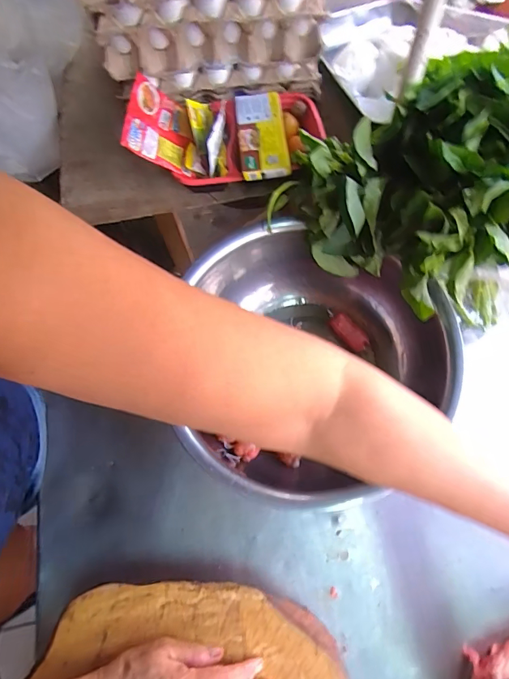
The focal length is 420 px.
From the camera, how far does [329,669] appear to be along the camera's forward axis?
0.43m

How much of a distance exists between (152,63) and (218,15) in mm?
110

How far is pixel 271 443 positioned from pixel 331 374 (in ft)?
0.23

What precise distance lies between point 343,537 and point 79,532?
348mm

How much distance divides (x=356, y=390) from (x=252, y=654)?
1.107 feet

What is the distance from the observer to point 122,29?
51.5 cm

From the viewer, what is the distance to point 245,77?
581 mm

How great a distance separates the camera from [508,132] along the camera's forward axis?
43.5cm

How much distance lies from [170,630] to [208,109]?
65.5 centimetres

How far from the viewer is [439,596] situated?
529mm

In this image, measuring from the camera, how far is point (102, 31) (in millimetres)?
515

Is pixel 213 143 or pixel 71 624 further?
pixel 213 143

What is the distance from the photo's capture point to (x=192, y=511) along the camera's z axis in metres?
0.60

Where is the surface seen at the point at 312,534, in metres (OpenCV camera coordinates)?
(0.081, 0.258, 0.567)

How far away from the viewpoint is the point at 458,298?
17.75 inches

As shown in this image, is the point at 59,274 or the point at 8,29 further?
the point at 8,29

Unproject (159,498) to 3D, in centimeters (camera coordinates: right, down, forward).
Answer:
(-12.6, 21.6, 60.2)

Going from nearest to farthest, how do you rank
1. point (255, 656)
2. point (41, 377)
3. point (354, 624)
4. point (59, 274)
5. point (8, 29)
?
point (59, 274)
point (41, 377)
point (255, 656)
point (354, 624)
point (8, 29)

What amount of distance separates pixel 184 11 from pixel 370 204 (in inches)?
12.50

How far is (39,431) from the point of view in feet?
1.96

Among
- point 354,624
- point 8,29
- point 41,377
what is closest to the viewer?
point 41,377

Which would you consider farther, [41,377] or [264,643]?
[264,643]

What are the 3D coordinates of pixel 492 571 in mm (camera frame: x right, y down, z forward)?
(306, 295, 525)
